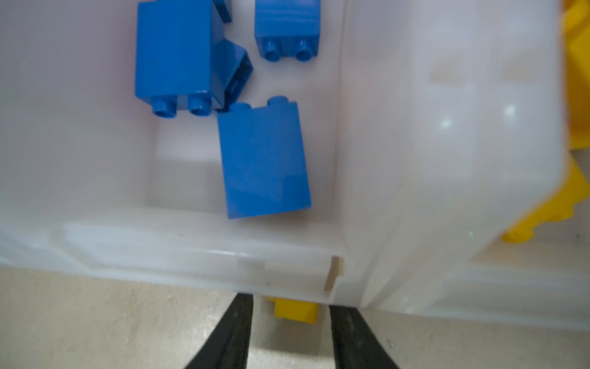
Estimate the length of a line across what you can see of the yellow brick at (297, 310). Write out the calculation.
True size ≈ 1.9 cm
Edge pixels: (275, 307), (317, 314)
Apparent size = √((317 - 275)² + (314 - 307)²) = 43 px
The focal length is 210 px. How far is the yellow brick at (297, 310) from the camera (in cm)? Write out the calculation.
Depth = focal length · true size / apparent size = 210 · 1.9 / 43 = 9.3 cm
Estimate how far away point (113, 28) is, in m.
0.087
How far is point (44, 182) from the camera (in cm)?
6.9
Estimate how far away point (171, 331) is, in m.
0.111
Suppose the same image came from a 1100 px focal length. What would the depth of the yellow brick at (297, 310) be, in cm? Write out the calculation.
Depth = focal length · true size / apparent size = 1100 · 1.9 / 43 = 48.6 cm
